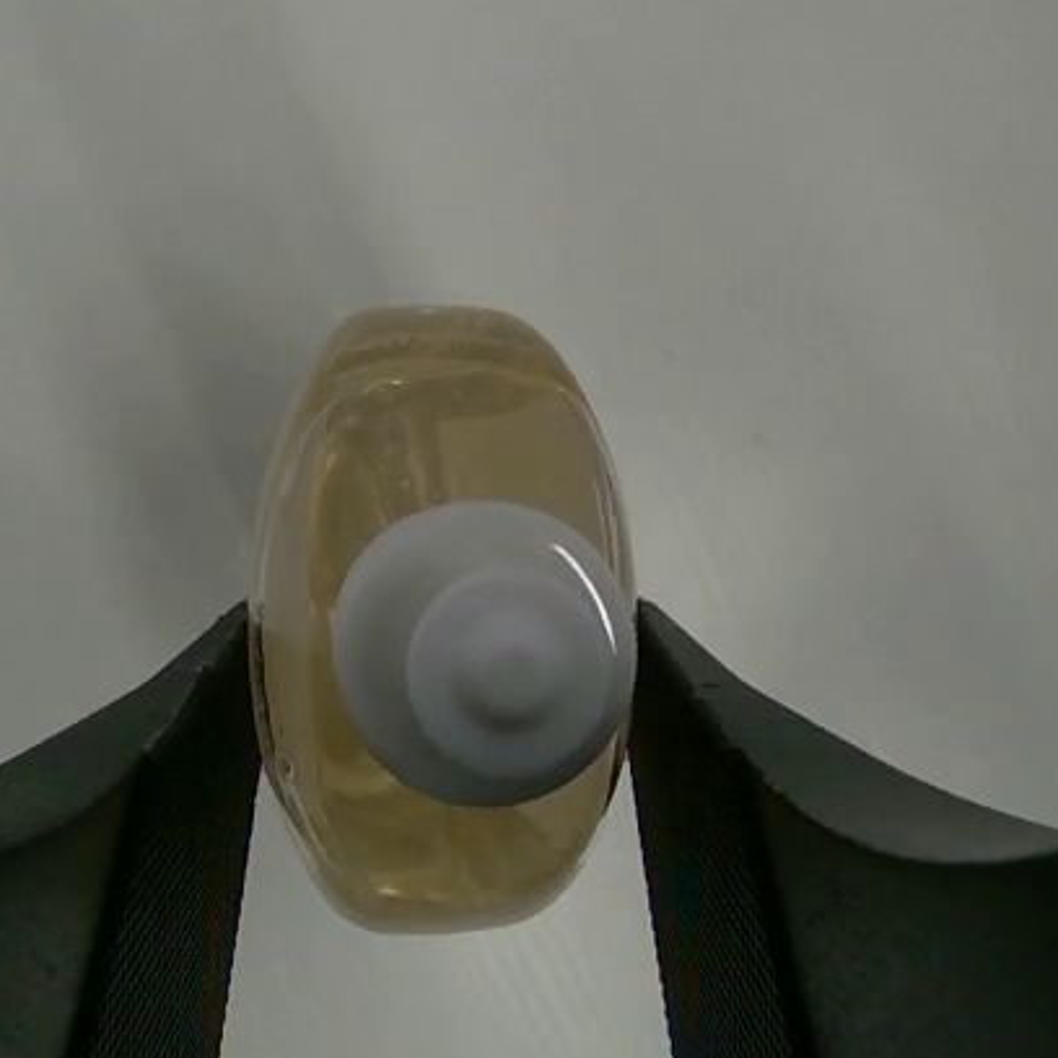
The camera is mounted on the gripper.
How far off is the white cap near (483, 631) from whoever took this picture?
11.0 cm
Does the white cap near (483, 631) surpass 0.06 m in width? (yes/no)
No
